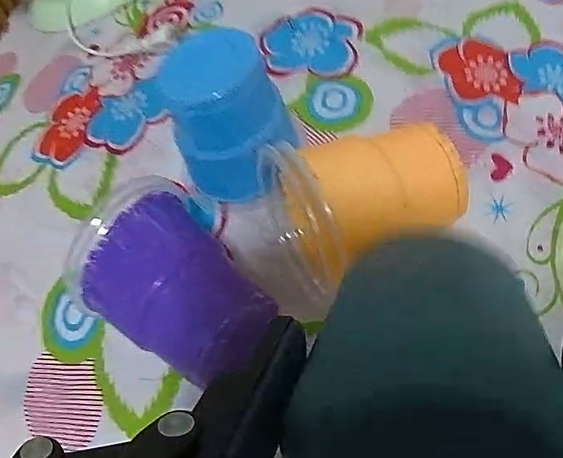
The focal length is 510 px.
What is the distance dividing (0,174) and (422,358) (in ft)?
1.187

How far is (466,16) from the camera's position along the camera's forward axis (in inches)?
12.93

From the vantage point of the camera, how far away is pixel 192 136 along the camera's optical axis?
0.790 feet

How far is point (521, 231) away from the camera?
23.8 centimetres

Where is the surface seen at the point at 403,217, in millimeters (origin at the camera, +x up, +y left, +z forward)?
(5, -51, 206)

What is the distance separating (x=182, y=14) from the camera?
0.393 m

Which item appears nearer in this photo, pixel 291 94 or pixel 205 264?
pixel 205 264

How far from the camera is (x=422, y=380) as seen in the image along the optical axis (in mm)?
84

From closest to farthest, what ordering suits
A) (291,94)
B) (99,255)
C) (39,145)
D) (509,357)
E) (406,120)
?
(509,357) < (99,255) < (406,120) < (291,94) < (39,145)

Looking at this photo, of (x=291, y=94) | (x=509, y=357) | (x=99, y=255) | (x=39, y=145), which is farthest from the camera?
(x=39, y=145)

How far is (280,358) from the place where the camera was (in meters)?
0.103

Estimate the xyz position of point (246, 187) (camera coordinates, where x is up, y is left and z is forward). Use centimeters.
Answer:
(2.1, 1.8, 26.4)

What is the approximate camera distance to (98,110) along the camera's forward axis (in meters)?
0.353

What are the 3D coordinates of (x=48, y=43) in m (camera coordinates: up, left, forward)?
(0.163, 0.231, 0.421)

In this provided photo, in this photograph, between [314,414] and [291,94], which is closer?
[314,414]

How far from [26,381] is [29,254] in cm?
8.2

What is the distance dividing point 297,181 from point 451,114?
13.6cm

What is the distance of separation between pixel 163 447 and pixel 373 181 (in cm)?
14.6

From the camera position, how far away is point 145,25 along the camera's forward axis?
39.5cm

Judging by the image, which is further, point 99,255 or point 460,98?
point 460,98

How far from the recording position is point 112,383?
0.811 ft

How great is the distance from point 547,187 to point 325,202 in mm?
138

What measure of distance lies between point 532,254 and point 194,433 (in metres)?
0.206
